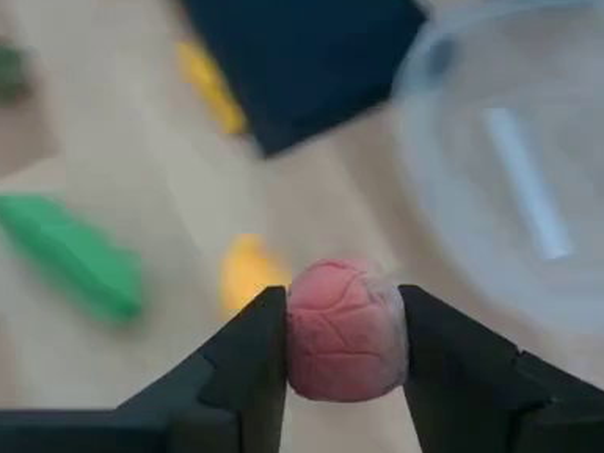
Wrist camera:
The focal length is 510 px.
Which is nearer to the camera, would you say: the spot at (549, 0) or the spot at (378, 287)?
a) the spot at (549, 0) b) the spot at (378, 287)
b)
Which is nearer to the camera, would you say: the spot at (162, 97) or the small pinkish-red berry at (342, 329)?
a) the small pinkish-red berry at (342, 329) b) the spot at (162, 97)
a)
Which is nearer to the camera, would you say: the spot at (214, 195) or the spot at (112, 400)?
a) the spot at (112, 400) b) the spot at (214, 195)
a)
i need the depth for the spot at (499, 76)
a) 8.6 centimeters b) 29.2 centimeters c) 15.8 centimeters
b)
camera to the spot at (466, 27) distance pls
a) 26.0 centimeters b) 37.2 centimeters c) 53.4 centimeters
a)
